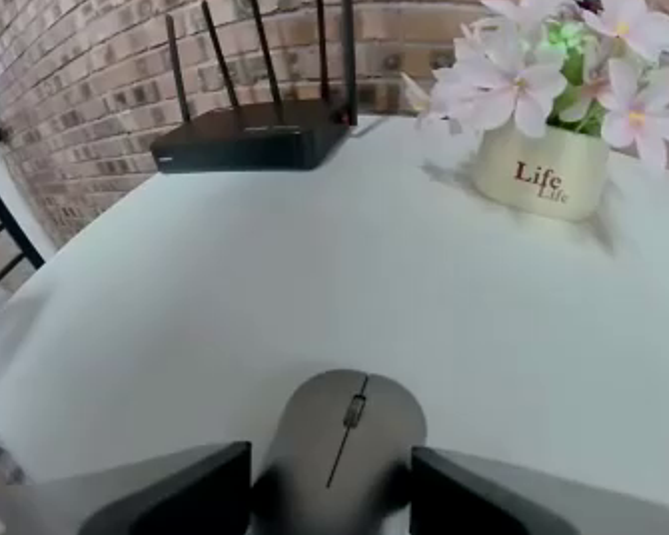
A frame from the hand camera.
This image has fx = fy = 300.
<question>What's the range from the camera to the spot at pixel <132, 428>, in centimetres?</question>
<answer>13.2</answer>
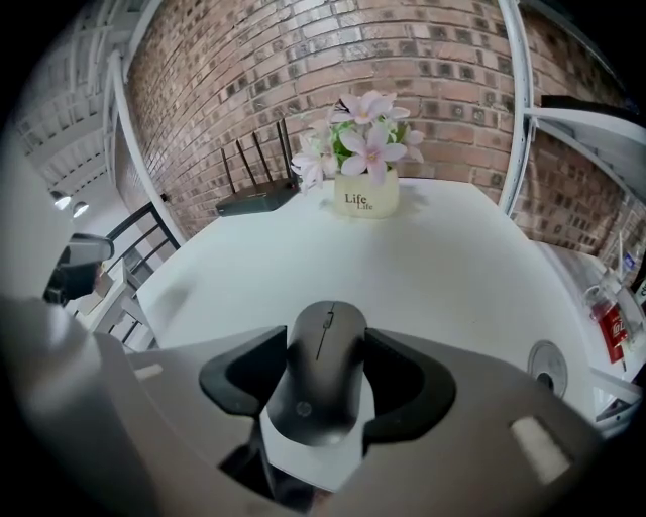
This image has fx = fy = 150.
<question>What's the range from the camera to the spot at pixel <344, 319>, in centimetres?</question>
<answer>10.6</answer>
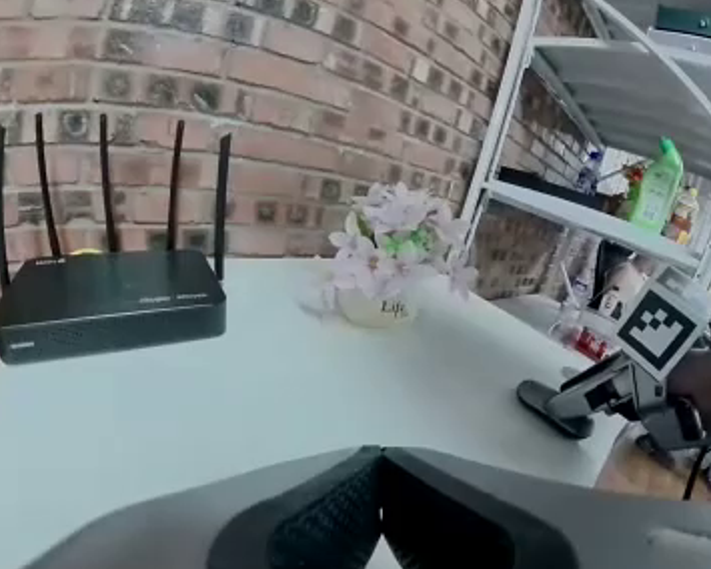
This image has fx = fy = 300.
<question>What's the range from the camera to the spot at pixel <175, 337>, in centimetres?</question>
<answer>29.9</answer>
